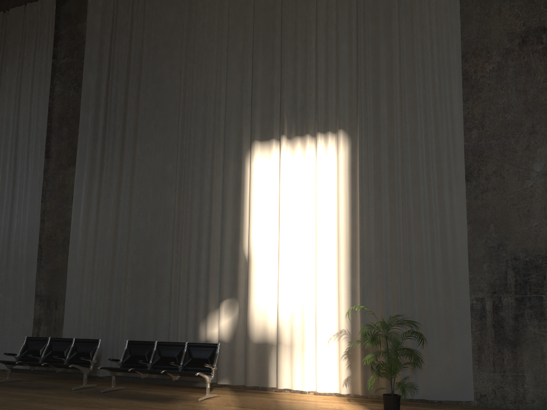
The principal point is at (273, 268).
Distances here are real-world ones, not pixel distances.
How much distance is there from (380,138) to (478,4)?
262 cm

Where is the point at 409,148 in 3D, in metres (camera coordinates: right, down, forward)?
(2.19, -1.93, 7.55)

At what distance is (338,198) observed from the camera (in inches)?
307

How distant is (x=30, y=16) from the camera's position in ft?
36.6

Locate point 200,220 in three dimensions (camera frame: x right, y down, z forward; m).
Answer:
(-1.36, -0.89, 8.76)

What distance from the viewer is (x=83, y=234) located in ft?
31.9

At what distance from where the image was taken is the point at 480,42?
7.45 m

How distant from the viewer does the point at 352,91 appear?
7.99 metres

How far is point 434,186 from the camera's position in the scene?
7304 millimetres

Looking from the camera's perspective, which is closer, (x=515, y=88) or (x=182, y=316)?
(x=515, y=88)

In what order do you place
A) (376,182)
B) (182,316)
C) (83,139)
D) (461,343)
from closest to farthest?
(461,343)
(376,182)
(182,316)
(83,139)

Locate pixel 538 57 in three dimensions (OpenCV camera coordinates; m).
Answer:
(4.02, -3.20, 7.12)

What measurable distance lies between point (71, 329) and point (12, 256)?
2369mm

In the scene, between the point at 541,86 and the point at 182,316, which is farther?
the point at 182,316

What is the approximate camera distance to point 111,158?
9.76m

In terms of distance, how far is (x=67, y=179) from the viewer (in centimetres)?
1033

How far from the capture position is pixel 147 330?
8.91m

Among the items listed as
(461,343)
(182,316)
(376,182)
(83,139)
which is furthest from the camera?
(83,139)

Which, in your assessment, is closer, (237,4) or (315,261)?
(315,261)

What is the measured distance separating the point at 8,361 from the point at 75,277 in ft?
7.05

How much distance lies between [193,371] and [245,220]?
281 cm

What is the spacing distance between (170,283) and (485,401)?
571 centimetres

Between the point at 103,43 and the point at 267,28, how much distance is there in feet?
12.8
